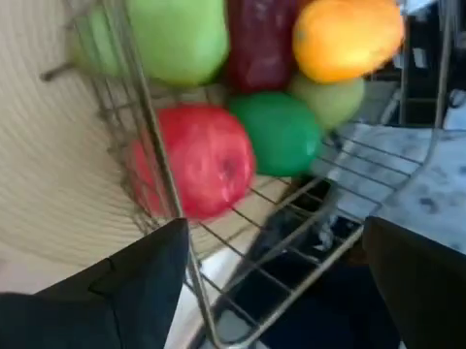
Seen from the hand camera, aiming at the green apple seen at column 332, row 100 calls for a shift up.
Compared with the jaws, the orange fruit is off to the right.
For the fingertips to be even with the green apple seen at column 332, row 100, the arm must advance 15.4 centimetres.
